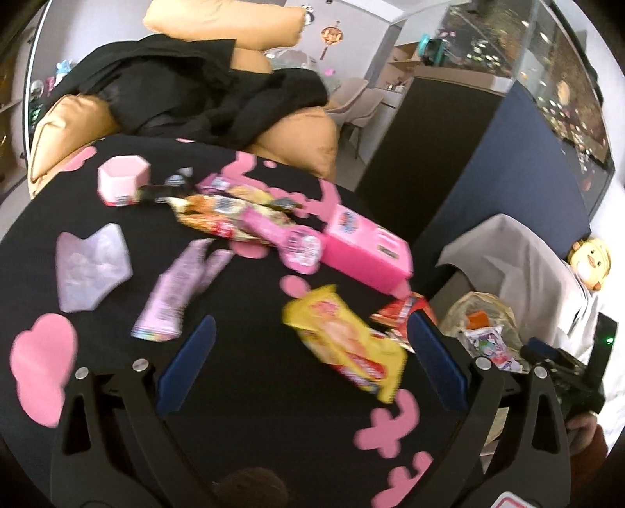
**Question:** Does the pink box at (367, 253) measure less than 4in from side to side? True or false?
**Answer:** true

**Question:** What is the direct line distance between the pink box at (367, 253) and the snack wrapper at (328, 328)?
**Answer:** 0.099m

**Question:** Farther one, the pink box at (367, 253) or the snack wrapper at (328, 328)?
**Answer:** the pink box

